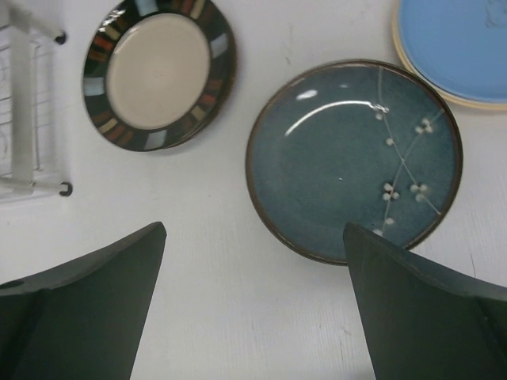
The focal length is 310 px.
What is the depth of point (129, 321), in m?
0.110
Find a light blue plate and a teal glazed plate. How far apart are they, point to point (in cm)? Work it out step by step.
Light blue plate: at (453, 39), depth ≈ 31.7 cm
Teal glazed plate: at (356, 142), depth ≈ 34.1 cm
Offset across the image ≈ 13.9 cm
Depth offset = 34.1 - 31.7 = 2.4 cm
Straight-line distance = √(offset across the image² + depth offset²) = √(13.9² + 2.4²) = 14.1 cm
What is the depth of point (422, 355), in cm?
7.9
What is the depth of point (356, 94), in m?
0.339
